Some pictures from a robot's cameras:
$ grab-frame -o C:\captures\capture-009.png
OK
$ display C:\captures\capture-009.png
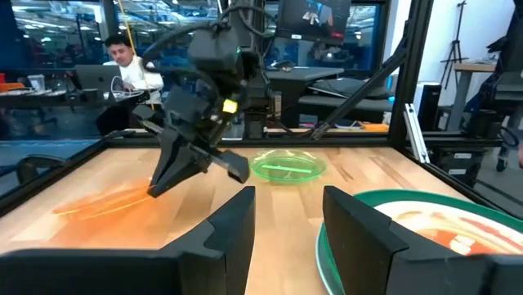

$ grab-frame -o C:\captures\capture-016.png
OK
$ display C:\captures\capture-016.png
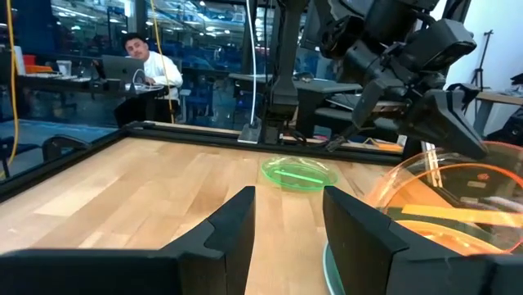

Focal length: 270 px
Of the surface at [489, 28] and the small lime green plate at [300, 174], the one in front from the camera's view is the small lime green plate at [300, 174].
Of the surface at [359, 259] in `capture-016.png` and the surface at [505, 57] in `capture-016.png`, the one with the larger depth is the surface at [505, 57] in `capture-016.png`.
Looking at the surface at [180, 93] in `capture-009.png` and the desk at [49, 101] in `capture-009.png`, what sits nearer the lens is the surface at [180, 93] in `capture-009.png`.
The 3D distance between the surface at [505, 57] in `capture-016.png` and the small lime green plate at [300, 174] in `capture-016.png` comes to 347.0 centimetres.
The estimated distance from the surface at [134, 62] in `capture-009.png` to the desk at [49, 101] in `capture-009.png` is 68.5 centimetres.
